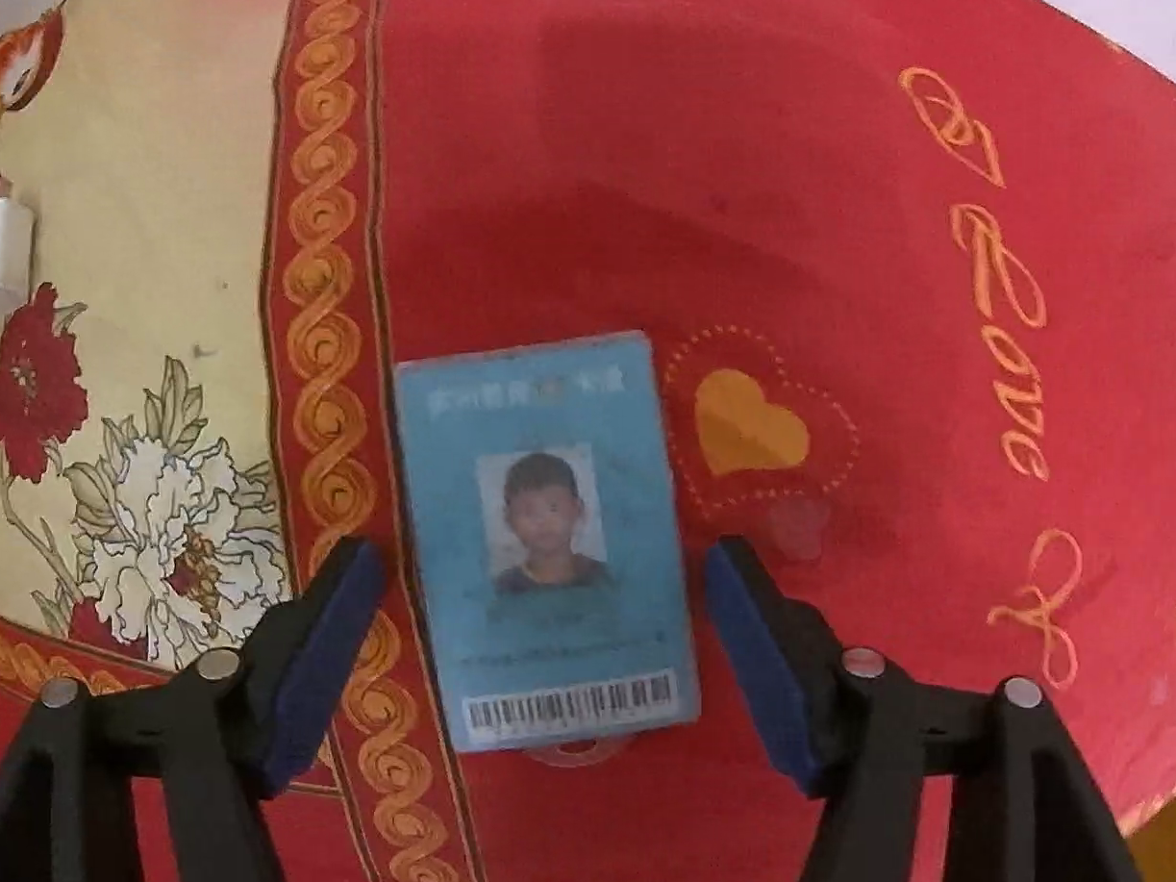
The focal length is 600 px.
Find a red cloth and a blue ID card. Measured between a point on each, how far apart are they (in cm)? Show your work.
Red cloth: at (868, 190), depth ≈ 13.8 cm
Blue ID card: at (532, 456), depth ≈ 12.5 cm
Difference in the image plane ≈ 11.4 cm
Depth difference = 13.8 - 12.5 = 1.3 cm
Total distance = √(difference in the image plane² + depth difference²) = √(11.4² + 1.3²) = 11.5 cm
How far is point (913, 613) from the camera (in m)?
0.121
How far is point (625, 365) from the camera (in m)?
0.129
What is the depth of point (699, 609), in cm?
12.1
